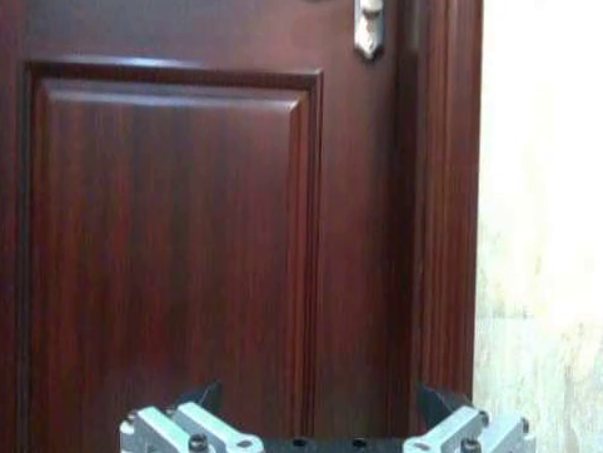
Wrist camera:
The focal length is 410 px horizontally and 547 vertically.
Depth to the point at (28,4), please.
Approx. 61.3 cm.
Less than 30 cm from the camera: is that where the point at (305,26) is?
No.
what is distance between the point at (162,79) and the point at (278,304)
Approx. 30.9 cm.
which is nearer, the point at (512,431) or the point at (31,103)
The point at (512,431).
